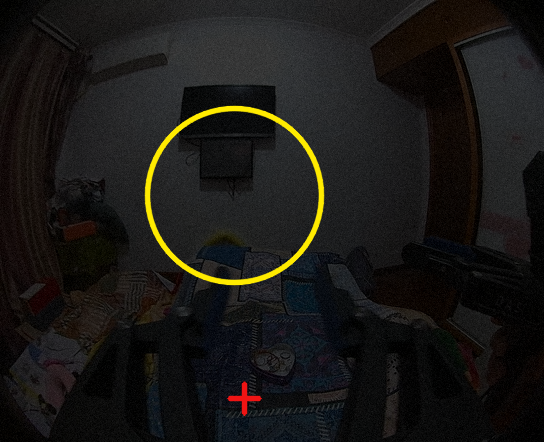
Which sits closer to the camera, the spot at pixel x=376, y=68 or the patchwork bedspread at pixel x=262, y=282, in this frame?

the patchwork bedspread at pixel x=262, y=282

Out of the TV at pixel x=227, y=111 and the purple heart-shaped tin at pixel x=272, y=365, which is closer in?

the purple heart-shaped tin

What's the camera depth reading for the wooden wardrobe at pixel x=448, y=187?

1.51 meters

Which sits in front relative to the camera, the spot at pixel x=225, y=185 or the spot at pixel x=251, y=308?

the spot at pixel x=251, y=308

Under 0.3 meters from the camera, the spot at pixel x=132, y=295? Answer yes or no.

no

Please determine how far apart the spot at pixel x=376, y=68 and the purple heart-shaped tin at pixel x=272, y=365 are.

2.43 meters

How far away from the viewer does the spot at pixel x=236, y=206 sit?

1.61 meters

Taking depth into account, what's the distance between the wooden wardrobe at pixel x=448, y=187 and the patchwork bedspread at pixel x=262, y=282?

2.02 meters

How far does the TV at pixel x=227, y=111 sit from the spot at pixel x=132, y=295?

1.36 meters

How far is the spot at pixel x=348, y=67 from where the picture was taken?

1.51 meters

